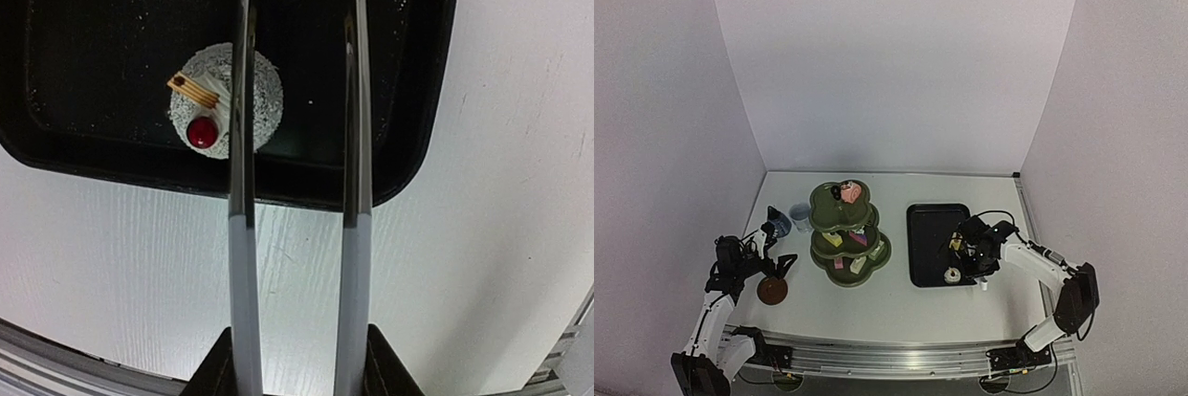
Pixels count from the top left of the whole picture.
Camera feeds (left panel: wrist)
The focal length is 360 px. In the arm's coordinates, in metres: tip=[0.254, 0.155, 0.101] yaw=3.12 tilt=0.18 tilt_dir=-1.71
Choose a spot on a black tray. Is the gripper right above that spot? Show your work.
Black tray: at (80, 13)
Spot straight below the gripper: (296, 200)
Gap right in the picture ≈ -0.115 m
Gap up in the picture ≈ 0.110 m
Picture right, in the arm's axes = (cos(yaw), sin(yaw)) = (cos(3.12), sin(3.12)) = (-1.000, 0.022)
Picture up, in the arm's axes = (-sin(yaw), cos(yaw)) = (-0.022, -1.000)
Move = gap right · picture right + gap up · picture up = -0.115 · (-1.000, 0.022) + 0.110 · (-0.022, -1.000) = (0.113, -0.113) m
Target = tip + move = (0.254, 0.155) + (0.113, -0.113) = (0.367, 0.042) m
Distance to move = √(0.113² + (-0.113)²) = 0.160 m
Lined up (within 0.02 m)? 0.160 ≥ 0.02, so no
